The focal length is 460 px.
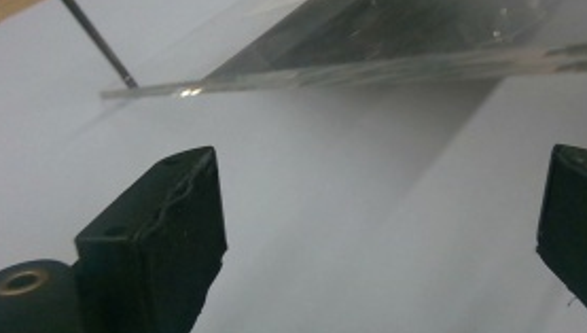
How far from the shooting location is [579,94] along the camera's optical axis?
0.222 m

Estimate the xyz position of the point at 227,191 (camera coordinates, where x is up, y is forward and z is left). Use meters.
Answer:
(-0.012, 0.220, 0.030)

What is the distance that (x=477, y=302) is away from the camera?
158mm

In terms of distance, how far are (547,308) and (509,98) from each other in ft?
0.388

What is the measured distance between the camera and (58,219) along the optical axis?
0.747 feet

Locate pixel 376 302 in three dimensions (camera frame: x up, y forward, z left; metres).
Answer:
(-0.051, 0.167, -0.031)

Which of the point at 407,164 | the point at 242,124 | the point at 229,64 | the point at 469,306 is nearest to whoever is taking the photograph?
the point at 469,306

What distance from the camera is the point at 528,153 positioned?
0.201 meters

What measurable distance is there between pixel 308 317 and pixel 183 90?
0.166 metres

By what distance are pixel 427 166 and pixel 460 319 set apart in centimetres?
7.6

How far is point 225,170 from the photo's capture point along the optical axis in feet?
0.755

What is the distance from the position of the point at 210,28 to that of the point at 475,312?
25.3 cm

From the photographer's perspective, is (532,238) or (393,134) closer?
(532,238)

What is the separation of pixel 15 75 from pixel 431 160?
0.275 m

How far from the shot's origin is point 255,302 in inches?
6.98

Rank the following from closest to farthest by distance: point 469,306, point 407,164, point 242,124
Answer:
point 469,306 → point 407,164 → point 242,124

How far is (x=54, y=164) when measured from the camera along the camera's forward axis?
10.09 inches

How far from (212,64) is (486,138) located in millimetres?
170

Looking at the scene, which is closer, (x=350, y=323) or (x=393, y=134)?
(x=350, y=323)

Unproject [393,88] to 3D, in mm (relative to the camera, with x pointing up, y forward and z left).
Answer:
(43, 250, -55)

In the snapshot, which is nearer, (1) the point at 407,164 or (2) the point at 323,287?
(2) the point at 323,287

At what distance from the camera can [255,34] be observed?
1.018 ft

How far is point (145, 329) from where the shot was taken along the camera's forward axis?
0.077 m
